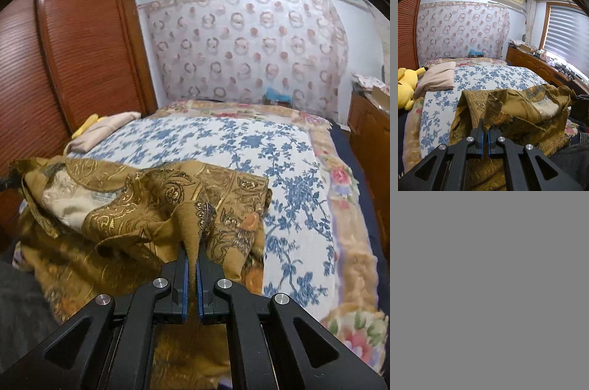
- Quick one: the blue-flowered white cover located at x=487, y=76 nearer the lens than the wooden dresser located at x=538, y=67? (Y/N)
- Y
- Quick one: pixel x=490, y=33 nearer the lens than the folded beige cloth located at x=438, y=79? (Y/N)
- N
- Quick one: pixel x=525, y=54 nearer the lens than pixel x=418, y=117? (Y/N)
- N
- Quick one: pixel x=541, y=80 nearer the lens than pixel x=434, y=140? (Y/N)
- N
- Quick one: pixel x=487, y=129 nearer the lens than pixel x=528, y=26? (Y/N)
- Y
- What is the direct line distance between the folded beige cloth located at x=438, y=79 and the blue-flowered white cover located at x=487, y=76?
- About 0.228 m.
